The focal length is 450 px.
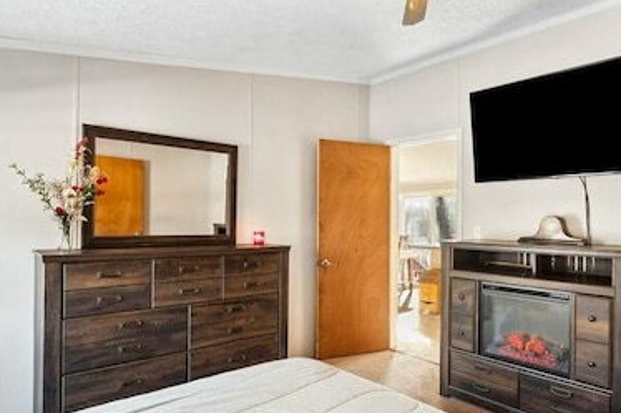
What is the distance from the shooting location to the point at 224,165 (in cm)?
405

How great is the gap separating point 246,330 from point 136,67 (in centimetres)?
227

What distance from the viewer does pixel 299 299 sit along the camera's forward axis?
434 cm

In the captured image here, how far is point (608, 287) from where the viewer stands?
242cm

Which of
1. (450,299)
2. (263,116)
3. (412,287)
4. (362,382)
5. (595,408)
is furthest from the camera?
(412,287)

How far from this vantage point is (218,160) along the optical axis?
4.02 meters

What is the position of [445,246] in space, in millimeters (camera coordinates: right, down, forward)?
(1028, 302, 3315)

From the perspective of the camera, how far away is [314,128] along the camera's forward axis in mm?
4480

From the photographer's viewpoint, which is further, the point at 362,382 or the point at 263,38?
the point at 263,38

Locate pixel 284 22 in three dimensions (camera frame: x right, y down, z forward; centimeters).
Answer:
(-17, -128, 318)

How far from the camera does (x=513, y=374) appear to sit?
2.85 metres

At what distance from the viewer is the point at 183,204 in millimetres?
3792

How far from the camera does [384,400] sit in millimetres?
1709

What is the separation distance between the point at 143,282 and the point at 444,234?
16.8 ft

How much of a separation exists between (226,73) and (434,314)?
13.6 ft

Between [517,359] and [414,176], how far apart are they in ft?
15.3

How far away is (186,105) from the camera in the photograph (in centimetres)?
393

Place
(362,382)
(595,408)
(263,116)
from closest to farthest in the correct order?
(362,382) < (595,408) < (263,116)

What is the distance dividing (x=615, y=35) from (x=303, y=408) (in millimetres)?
2978

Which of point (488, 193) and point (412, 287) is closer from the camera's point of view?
point (488, 193)

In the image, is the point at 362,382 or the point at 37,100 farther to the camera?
the point at 37,100

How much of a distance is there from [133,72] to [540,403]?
380 centimetres

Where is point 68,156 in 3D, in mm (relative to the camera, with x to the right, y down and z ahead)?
(-1772, -367, 3510)
